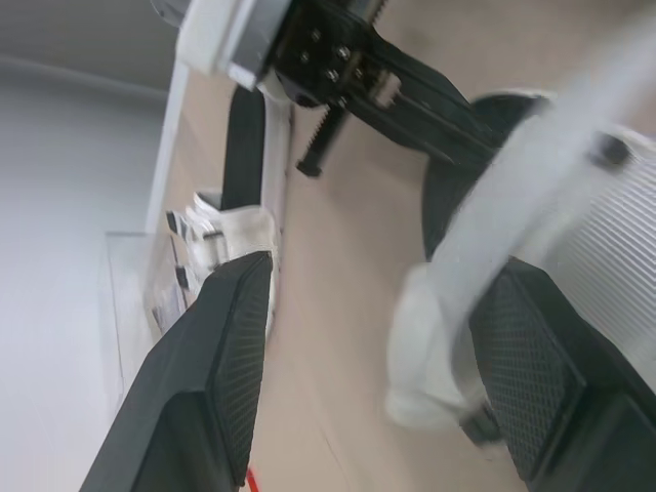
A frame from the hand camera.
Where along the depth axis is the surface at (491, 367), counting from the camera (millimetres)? ~80 millimetres
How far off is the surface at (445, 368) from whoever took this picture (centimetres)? ~8.7 centimetres
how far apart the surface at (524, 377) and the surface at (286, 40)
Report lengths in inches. ~5.5 inches
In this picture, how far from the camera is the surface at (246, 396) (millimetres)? ~73 millimetres
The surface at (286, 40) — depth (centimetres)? ~15.2 centimetres
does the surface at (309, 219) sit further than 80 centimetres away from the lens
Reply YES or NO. NO
